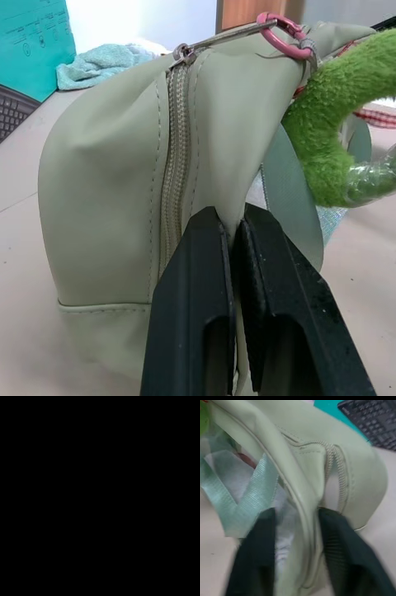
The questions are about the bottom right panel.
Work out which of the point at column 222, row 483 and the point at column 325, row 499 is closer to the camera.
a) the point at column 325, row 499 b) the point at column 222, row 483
a)
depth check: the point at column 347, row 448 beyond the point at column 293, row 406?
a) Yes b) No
b)
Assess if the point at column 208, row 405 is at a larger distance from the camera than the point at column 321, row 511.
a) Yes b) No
a)
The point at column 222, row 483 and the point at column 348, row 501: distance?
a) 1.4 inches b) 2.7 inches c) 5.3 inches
c)
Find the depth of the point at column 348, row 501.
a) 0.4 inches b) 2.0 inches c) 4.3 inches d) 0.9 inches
c)
